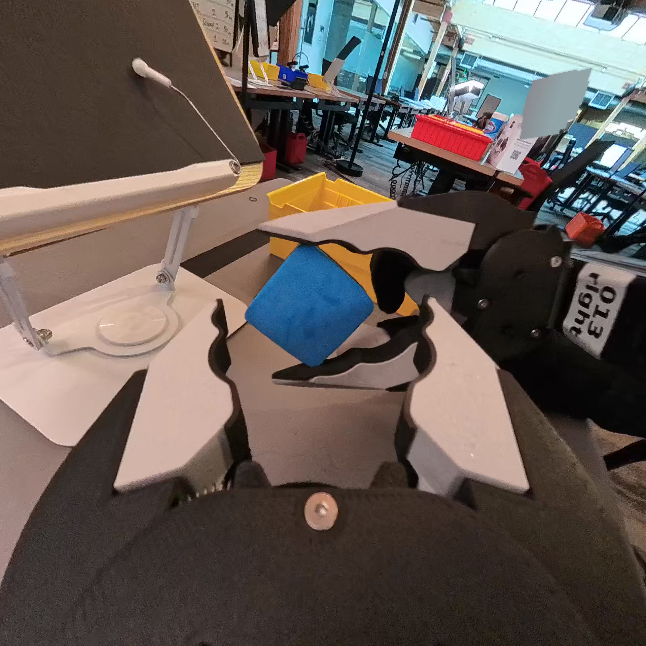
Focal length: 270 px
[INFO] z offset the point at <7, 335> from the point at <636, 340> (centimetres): 16.2
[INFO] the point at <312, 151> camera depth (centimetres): 392.1
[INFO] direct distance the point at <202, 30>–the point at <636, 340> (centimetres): 40.5
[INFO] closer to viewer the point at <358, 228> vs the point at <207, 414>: point at <207, 414>
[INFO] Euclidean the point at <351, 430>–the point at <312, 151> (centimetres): 446.9
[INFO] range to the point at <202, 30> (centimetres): 26.2
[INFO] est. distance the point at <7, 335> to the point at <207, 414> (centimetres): 33.8
